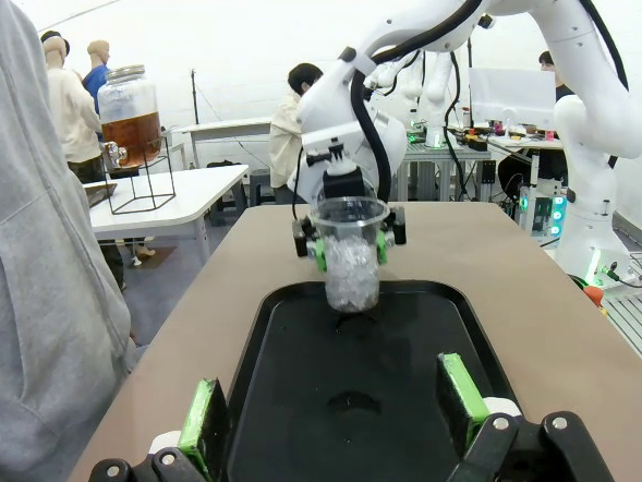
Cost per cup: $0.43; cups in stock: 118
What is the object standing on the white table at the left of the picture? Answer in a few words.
a drink dispenser on a stand
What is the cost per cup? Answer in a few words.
$0.43
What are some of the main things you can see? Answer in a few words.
robot arms, tables, people, a tray, a cup, a drink dispenser
Please report how much more distance separates the camera from the point seen at column 129, row 111 than from the surface at column 33, row 414.
583 mm.
How far from the camera would you say the surface at column 515, row 120 is?
2169 mm.
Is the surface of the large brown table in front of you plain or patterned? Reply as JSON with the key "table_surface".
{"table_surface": "plain"}
